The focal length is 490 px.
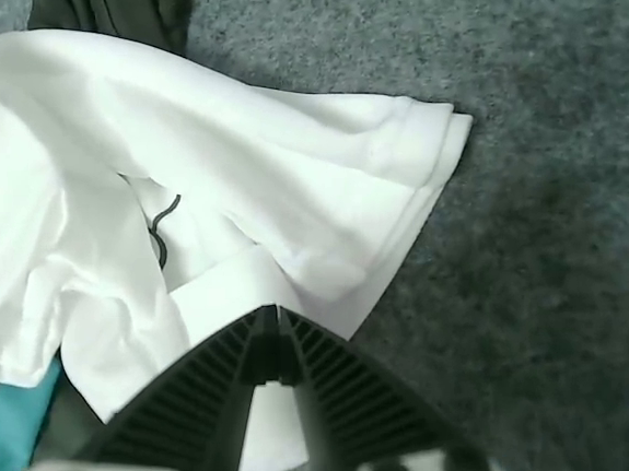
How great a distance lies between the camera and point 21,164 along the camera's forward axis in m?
0.14

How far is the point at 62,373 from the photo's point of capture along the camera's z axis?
18.1 centimetres

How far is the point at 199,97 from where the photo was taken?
6.50 inches

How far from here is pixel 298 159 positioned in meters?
0.16

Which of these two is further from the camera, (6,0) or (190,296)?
(6,0)

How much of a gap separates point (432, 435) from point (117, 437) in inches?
2.08

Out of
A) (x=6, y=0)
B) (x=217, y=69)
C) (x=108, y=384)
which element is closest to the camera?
(x=108, y=384)

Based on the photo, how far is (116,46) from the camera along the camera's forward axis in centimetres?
16.9

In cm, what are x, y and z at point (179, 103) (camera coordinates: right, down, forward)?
(-4.6, -4.5, 16.6)

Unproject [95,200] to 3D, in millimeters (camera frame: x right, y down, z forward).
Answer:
(-67, -11, 150)

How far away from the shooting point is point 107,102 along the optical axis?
0.545 ft

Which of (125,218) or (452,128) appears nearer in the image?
(452,128)

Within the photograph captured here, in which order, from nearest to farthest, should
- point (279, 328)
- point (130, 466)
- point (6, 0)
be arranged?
1. point (130, 466)
2. point (279, 328)
3. point (6, 0)

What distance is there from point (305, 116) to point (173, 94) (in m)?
0.05

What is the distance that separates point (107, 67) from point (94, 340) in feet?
0.30

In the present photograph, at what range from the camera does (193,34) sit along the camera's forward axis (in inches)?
8.26

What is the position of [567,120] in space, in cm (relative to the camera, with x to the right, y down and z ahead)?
(7.6, -3.5, 15.0)

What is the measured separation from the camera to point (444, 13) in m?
0.17

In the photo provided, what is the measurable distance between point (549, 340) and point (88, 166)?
0.15 m

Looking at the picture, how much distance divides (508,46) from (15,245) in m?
0.16

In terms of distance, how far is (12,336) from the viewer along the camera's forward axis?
0.14 metres

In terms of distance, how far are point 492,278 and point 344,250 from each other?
45 mm
